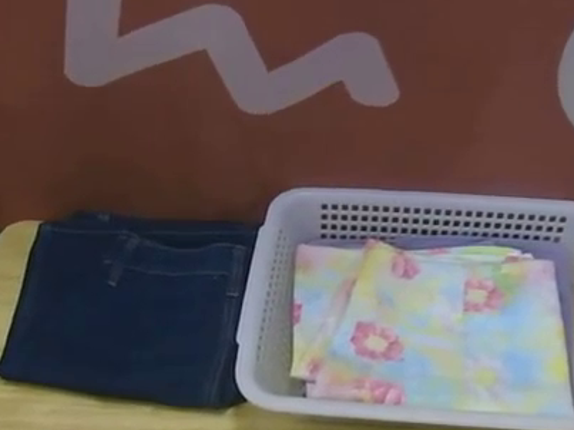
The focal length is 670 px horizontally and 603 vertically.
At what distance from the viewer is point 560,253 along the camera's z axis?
0.657 meters

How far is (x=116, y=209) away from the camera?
78.8cm

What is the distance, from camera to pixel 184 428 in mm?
607

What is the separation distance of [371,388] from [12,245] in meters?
0.455

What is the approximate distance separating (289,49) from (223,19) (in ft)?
0.187

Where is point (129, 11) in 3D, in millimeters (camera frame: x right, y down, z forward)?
(-125, -180, 555)

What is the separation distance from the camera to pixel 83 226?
0.774 meters

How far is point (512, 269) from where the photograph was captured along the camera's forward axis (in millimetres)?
631

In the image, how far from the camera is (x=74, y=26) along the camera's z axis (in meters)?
0.574

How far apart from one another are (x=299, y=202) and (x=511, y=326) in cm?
24.2

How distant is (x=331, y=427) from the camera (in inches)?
24.02

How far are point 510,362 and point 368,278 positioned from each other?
0.509 feet

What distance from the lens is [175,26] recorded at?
1.829ft

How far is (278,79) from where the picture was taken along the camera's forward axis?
0.571 meters

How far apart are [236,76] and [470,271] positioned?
0.301m

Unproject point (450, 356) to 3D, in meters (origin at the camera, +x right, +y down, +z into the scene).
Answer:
(0.144, 0.139, 0.581)

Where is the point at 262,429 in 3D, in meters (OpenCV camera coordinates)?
(-0.021, 0.217, 0.609)
